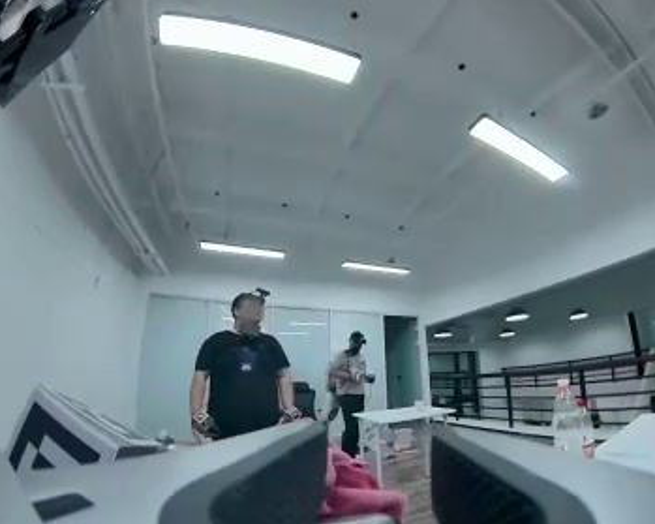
Input: depth from camera for the spot at pixel (380, 213)
Use a full sentence.
Output: Along the camera's viewing axis, the spot at pixel (380, 213) is 4.49 meters out.
Input: Work out how far the spot at pixel (246, 132) is from the camera's viewpoint. Use a full sentence.
Output: By my estimate, the spot at pixel (246, 132) is 3.12 meters from the camera.
Input: The spot at pixel (316, 162) or the spot at pixel (256, 228), which one's closer? Use a full sentence.
Output: Between the spot at pixel (256, 228) and the spot at pixel (316, 162), the one more in the foreground is the spot at pixel (316, 162).
Input: how far away is the spot at pixel (226, 40) from the camera in this shot
Use a full sentence.
Output: The distance between the lens and the spot at pixel (226, 40) is 1.38 meters.
Input: The spot at pixel (473, 175): more than 2 meters from the lens or not? Answer yes or no.
Output: yes
Input: What's the z-distance of the spot at pixel (214, 237) from the camera? Use a full sentence.
Output: Looking through the camera, the spot at pixel (214, 237) is about 5.06 meters away.
Input: Find the real distance, not the image one, between the spot at pixel (256, 228) and the spot at pixel (380, 213). Use a full sentence.
Output: The direct distance between the spot at pixel (256, 228) and the spot at pixel (380, 213) works out to 2.16 meters.
